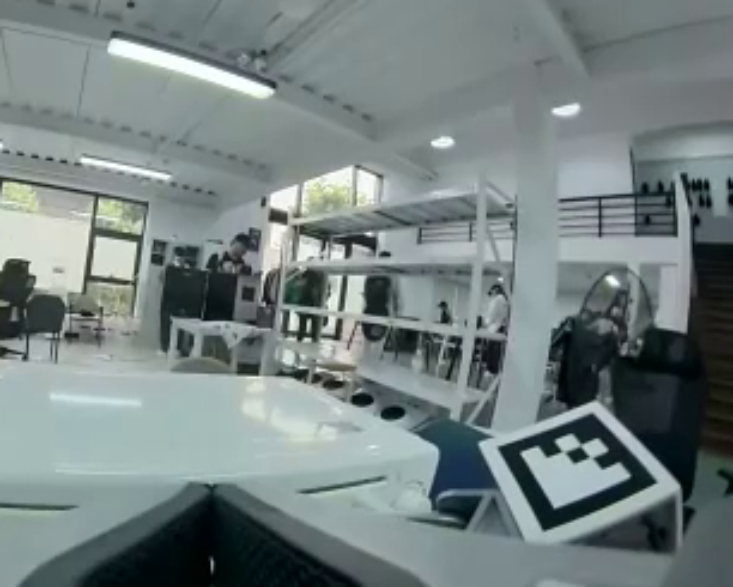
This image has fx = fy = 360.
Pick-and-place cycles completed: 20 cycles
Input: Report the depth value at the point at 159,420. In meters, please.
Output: Roughly 0.24 metres.
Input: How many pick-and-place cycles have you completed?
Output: I have completed 20 cycles.
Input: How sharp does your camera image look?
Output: Somewhat soft and blurry
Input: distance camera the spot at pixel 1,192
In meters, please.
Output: Maybe 2.72 metres.
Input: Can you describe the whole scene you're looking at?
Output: I see a bright, white-walled workspace with a glossy white surface in front of me and a tilted black-and-white square marker to the right. Behind it are tall white metal shelves, a column, chairs and a few people. There are large windows at the back, a raised area with a black railing, and stairs on the right.
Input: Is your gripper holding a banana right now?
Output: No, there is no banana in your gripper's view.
